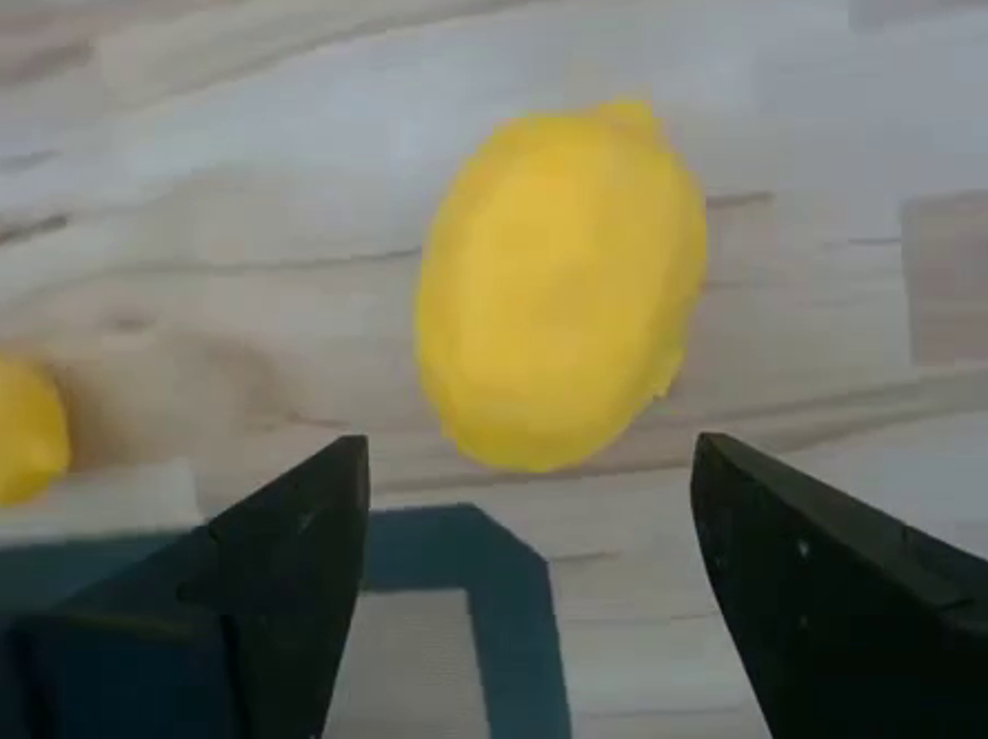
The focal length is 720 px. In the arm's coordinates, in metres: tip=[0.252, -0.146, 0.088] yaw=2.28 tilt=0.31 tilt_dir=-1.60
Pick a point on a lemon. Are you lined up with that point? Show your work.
Lemon: at (558, 287)
Going straight down, the gripper lands at: (565, 401)
Offset right in the image ≈ -0.002 m
Offset up in the image ≈ 0.024 m
Image right, in the arm's axes = (cos(yaw), sin(yaw)) = (cos(2.28), sin(2.28)) = (-0.651, 0.759)
Image up, in the arm's axes = (-sin(yaw), cos(yaw)) = (-0.759, -0.651)
Move = offset right * image right + offset up * image up = -0.002 * (-0.651, 0.759) + 0.024 * (-0.759, -0.651) = (-0.017, -0.017) m
Goal = tip + move = (0.252, -0.146) + (-0.017, -0.017) = (0.235, -0.163) m
Distance to move = sqrt((-0.017)^2 + (-0.017)^2) = 0.024 m
Lined up (within 0.02 m)? 0.024 >= 0.02, so no
